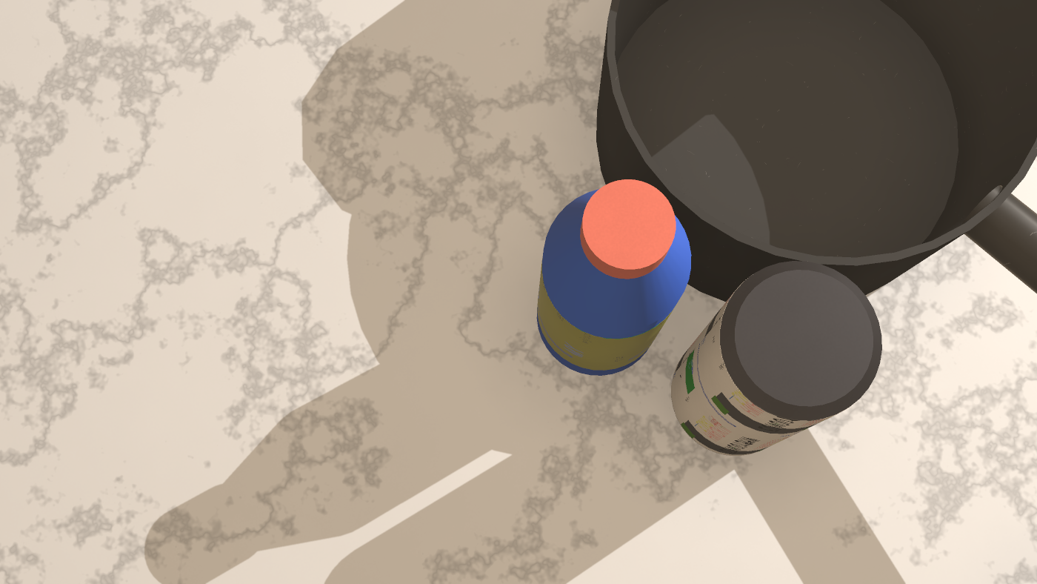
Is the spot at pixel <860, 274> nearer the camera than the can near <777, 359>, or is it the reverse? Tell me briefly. That would be the can near <777, 359>.
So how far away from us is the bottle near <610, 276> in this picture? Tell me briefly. 41.1 cm or so.
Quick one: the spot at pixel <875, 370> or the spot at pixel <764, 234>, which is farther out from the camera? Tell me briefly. The spot at pixel <764, 234> is the farther one.
